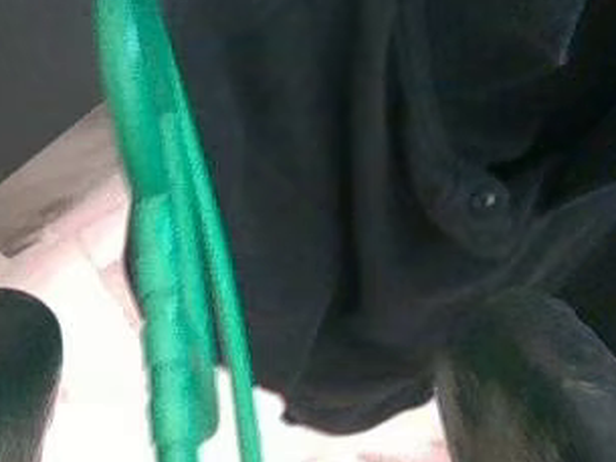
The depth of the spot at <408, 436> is 33.5 in.
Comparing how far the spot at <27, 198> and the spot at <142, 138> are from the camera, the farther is the spot at <27, 198>.
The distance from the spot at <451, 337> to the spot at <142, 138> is 1.8 in.
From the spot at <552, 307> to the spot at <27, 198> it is 42.0 in.
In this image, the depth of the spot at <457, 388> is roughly 3.8 in.
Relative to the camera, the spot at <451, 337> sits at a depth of 4.0 in.
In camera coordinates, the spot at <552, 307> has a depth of 3.7 in.
